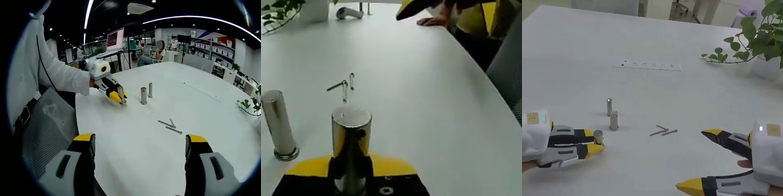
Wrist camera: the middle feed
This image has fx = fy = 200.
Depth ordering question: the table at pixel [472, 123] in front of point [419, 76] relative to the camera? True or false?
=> True.
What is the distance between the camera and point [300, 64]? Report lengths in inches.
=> Point [300, 64] lies at roughly 13.8in from the camera.
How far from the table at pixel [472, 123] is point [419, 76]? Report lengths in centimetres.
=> Between point [419, 76] and the table at pixel [472, 123], the distance is 13.6cm.
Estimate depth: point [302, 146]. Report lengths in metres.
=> Measured from the camera, point [302, 146] is 0.175m away.
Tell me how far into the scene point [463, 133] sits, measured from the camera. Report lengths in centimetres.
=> The estimated depth of point [463, 133] from the camera is 21.4cm.
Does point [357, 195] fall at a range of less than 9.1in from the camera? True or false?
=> True.
